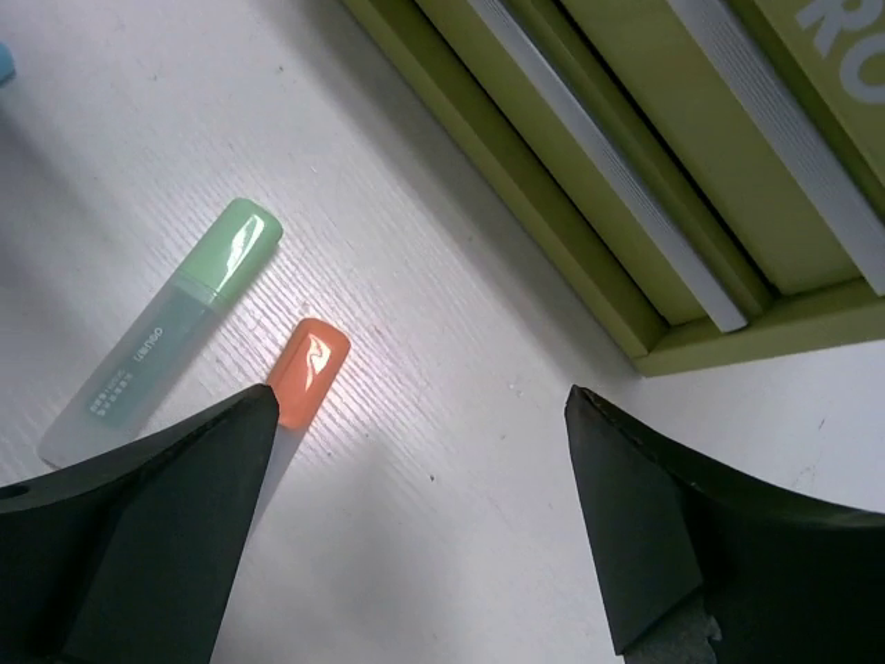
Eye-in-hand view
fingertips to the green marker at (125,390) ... 11.3 cm
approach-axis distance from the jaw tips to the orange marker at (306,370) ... 4.3 cm
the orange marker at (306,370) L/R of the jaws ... Left
